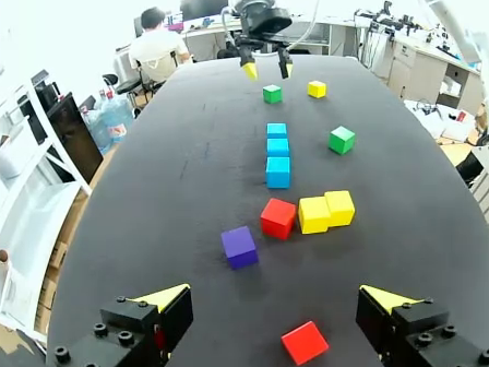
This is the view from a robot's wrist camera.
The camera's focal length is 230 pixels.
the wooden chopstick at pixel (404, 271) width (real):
wooden chopstick not found
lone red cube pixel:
(306, 342)
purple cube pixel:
(239, 246)
